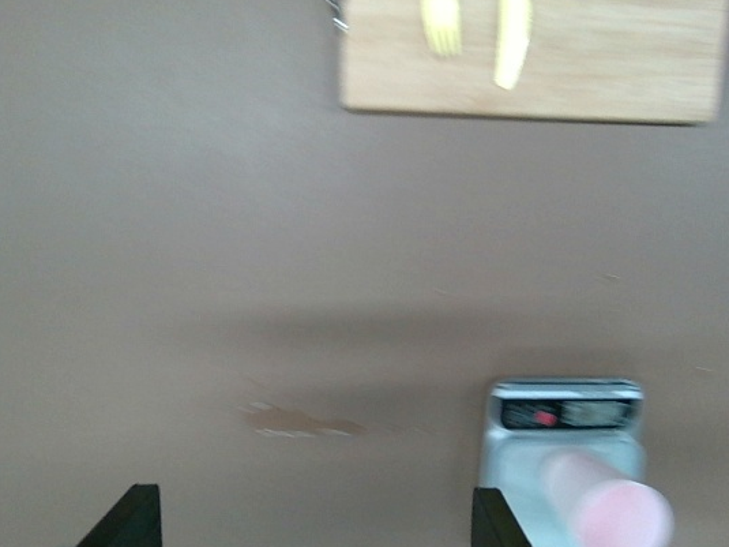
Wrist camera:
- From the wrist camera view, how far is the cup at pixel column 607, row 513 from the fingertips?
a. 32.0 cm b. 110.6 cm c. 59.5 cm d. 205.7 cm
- a. 32.0 cm
